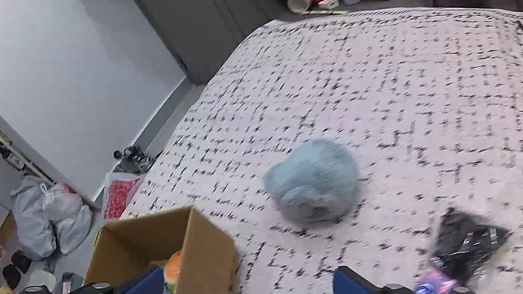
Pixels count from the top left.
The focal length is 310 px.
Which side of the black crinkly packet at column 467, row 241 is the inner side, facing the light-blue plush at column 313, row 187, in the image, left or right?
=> left
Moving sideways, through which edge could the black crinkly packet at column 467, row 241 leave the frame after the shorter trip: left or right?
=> right
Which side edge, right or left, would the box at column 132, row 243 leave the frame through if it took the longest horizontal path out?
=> right
